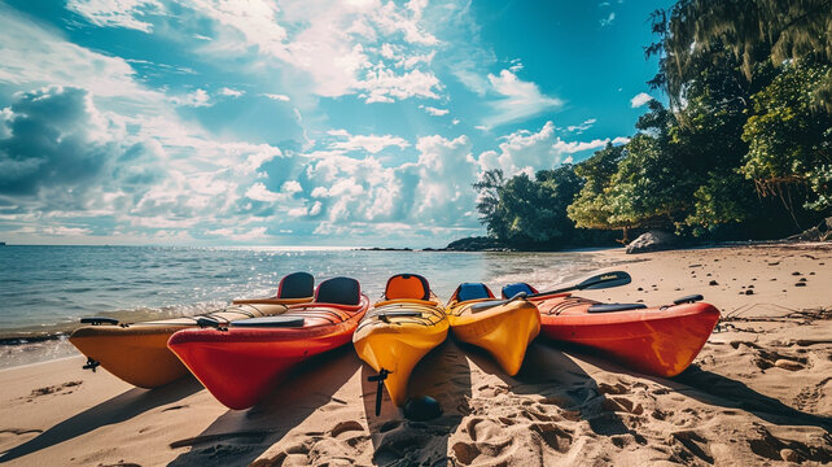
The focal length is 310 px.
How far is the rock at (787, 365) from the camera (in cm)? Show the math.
Endpoints: (774, 362), (804, 368)
Physical span ≈ 30.6 cm
Apparent span = sqrt((804 - 774)^2 + (368 - 362)^2) = 31 px
Distance = focal length * physical span / apparent span = 310 * 30.6 / 31 = 306.0 cm
